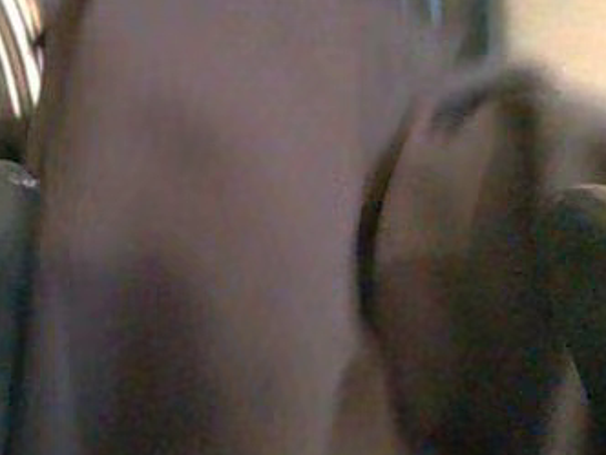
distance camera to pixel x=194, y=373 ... 4 inches
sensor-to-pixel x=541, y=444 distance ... 4 inches
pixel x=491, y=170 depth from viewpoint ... 5 inches
